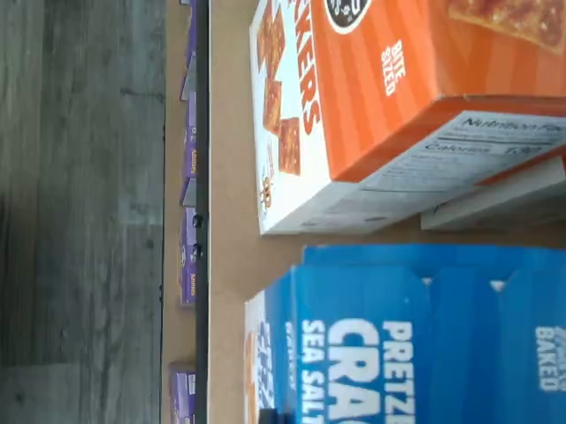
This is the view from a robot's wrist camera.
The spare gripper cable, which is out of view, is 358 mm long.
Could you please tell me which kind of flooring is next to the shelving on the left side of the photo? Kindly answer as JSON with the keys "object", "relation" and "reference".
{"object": "grey wood-look floor", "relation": "next to", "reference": "shelving"}

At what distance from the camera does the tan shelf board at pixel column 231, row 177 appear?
33.2 centimetres

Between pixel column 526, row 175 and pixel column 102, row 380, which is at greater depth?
pixel column 102, row 380

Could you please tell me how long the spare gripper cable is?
358 mm

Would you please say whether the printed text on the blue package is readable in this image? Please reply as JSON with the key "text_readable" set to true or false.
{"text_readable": true}

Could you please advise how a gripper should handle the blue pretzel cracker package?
Grip it gently to avoid crushing it.

